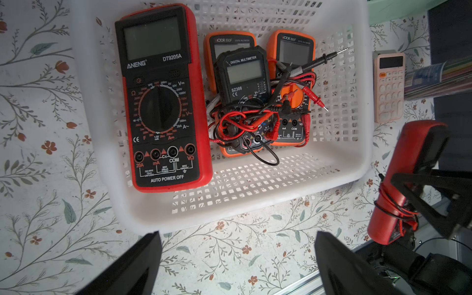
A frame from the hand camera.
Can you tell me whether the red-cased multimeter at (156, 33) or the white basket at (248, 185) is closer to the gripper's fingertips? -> the white basket
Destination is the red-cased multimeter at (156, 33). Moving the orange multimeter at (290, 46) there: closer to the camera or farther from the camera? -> closer
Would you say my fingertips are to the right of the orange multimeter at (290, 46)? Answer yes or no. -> no
